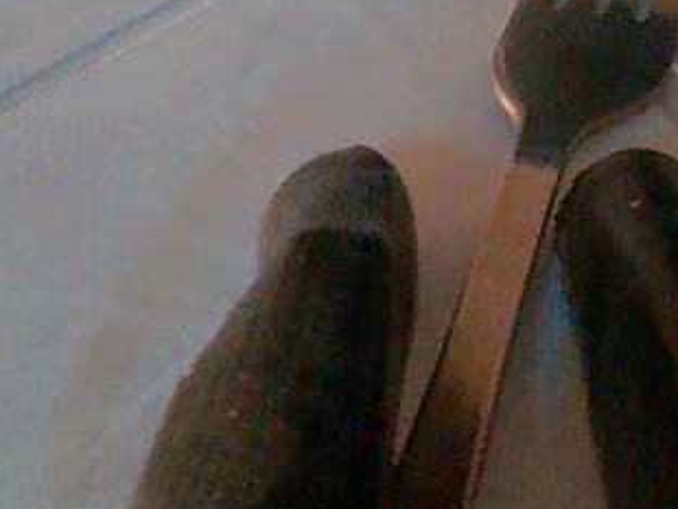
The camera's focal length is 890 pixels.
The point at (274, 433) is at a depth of 6.5 centimetres.
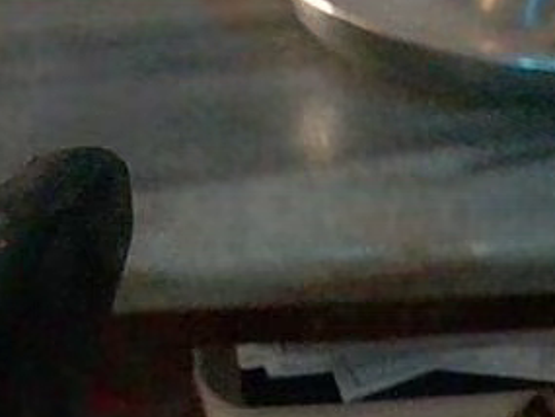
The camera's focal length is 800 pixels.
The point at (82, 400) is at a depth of 8.5 centimetres.
